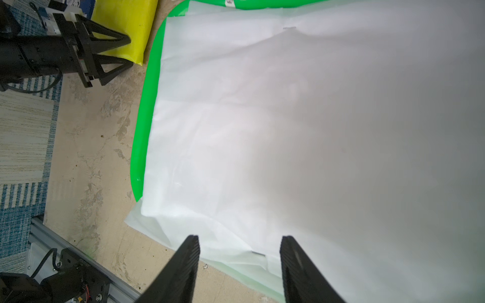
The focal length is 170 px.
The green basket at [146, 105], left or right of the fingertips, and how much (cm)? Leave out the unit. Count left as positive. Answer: 12.1
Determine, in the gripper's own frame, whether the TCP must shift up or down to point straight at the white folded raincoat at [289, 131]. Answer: up
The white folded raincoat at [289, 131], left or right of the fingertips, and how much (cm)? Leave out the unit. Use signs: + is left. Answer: -3.8
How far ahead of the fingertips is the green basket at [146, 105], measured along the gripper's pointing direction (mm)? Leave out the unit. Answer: 156
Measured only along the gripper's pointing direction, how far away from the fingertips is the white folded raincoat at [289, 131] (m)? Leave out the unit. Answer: 0.065
